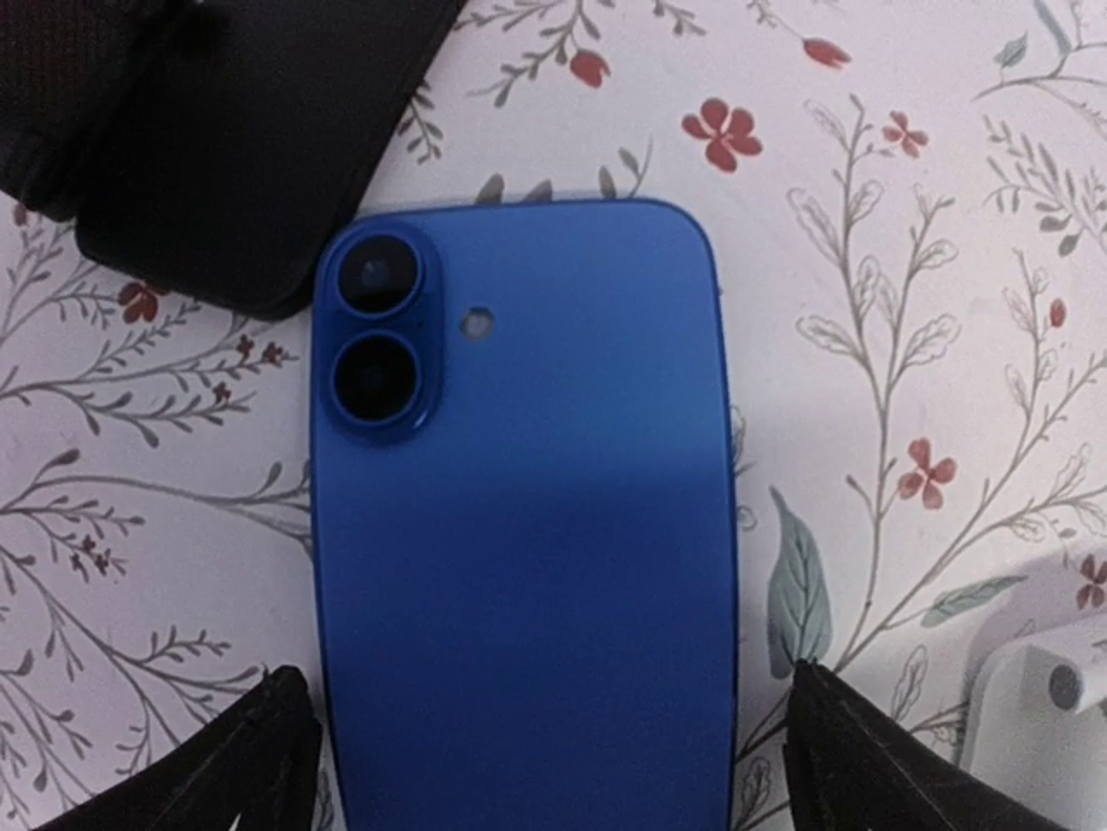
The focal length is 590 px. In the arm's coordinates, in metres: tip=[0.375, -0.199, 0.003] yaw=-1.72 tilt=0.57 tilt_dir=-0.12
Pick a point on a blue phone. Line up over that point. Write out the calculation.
Blue phone: pixel (524, 476)
Going straight down, the gripper lands at: (549, 705)
Gap right in the picture ≈ -0.003 m
Gap up in the picture ≈ 0.040 m
Picture right, in the arm's axes = (cos(yaw), sin(yaw)) = (cos(-1.72), sin(-1.72)) = (-0.149, -0.989)
Picture up, in the arm's axes = (-sin(yaw), cos(yaw)) = (0.989, -0.149)
Move = gap right × picture right + gap up × picture up = -0.003 × (-0.149, -0.989) + 0.040 × (0.989, -0.149) = (0.040, -0.003) m
Goal = tip + move = (0.375, -0.199) + (0.040, -0.003) = (0.415, -0.202) m
Distance to move = √(0.040² + (-0.003)²) = 0.040 m
Lined up to begin with (within 0.02 m)? 0.040 ≥ 0.02, so no
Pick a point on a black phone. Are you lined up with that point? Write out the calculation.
Black phone: pixel (244, 148)
Going straight down, the gripper lands at: (549, 705)
Gap right in the picture ≈ -0.064 m
Gap up in the picture ≈ 0.108 m
Picture right, in the arm's axes = (cos(yaw), sin(yaw)) = (cos(-1.72), sin(-1.72)) = (-0.149, -0.989)
Picture up, in the arm's axes = (-sin(yaw), cos(yaw)) = (0.989, -0.149)
Move = gap right × picture right + gap up × picture up = -0.064 × (-0.149, -0.989) + 0.108 × (0.989, -0.149) = (0.116, 0.047) m
Goal = tip + move = (0.375, -0.199) + (0.116, 0.047) = (0.491, -0.152) m
Distance to move = √(0.116² + 0.047²) = 0.125 m
Lined up (within 0.02 m)? 0.125 ≥ 0.02, so no
